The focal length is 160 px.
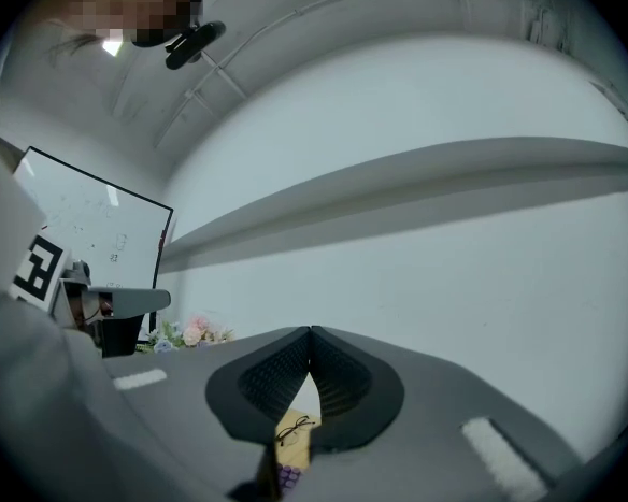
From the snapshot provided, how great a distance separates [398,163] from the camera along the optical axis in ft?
1.24

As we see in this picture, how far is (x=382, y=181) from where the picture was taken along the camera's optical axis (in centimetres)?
44.6

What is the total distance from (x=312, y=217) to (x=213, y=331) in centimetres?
47.6

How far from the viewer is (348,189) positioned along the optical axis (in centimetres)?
49.0

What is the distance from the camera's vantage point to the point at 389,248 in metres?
0.45

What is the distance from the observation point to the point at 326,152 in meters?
0.45

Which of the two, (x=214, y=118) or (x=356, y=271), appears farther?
(x=214, y=118)

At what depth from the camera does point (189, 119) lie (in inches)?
51.45

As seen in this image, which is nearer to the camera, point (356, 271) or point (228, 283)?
point (356, 271)

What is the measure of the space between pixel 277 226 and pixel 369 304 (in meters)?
0.46

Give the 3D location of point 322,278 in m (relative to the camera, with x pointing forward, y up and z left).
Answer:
(0.515, -0.090, -0.026)

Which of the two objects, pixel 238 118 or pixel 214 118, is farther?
pixel 214 118

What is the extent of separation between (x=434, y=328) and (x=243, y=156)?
100.5 centimetres

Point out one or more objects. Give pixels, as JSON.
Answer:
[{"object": "calculator", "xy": [290, 475]}, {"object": "eyeglasses", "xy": [293, 430]}]

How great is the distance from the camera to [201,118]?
1.34 metres

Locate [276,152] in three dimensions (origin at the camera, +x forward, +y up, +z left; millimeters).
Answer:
(569, 390, 146)

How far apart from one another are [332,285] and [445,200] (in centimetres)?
43.8

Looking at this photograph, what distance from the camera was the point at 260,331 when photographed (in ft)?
1.83
